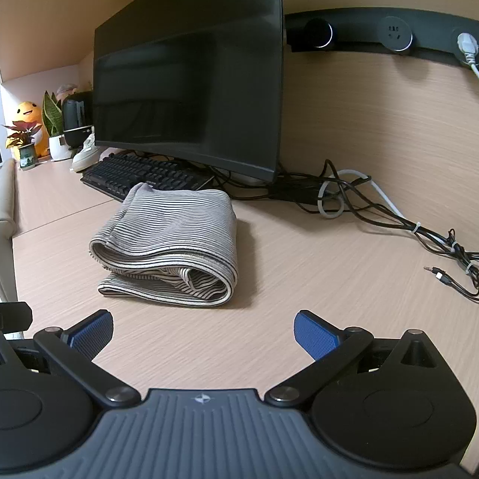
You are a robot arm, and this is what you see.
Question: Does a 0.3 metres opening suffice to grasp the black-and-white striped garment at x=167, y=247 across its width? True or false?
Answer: True

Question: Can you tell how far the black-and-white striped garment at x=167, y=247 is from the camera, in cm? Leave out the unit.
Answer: 27.4

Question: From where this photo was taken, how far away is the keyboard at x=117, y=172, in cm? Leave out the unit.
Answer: 63.4

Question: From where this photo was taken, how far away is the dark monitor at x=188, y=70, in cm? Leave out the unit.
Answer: 40.2

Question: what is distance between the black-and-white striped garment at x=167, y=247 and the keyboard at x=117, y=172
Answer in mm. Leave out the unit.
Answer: 435

